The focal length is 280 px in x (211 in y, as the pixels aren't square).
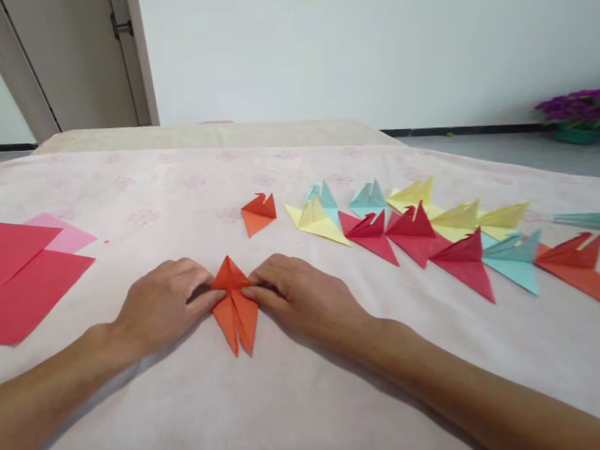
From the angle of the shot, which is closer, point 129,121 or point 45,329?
point 45,329

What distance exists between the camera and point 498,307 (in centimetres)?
42.1

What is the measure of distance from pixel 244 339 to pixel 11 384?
8.08 inches

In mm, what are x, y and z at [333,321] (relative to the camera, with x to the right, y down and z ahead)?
(23, 111, 302)

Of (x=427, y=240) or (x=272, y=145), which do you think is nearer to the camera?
(x=427, y=240)

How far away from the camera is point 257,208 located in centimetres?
46.1

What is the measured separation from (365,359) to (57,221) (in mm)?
471

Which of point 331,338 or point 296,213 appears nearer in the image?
point 331,338

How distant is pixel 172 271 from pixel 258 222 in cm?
19.8

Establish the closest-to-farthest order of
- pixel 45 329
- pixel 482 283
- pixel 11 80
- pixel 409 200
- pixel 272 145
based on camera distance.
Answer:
pixel 45 329 → pixel 482 283 → pixel 409 200 → pixel 272 145 → pixel 11 80

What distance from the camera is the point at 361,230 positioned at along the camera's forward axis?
1.532 feet

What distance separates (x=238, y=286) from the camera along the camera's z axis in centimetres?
33.7

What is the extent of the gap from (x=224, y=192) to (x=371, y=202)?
245 mm

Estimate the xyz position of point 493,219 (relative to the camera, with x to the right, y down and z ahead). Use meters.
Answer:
(0.249, -0.019, 0.524)

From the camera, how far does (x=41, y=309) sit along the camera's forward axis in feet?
0.885

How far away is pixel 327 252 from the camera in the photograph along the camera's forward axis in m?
0.437

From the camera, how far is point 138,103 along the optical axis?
1.750 metres

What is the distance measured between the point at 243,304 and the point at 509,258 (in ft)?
1.132

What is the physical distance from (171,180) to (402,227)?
403 mm

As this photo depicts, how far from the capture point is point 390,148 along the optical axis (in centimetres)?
78.1

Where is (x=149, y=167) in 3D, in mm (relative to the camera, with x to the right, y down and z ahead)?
(-325, -165, 560)

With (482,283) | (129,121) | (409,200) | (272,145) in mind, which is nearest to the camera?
(482,283)

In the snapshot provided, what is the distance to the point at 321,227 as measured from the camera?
47.9cm
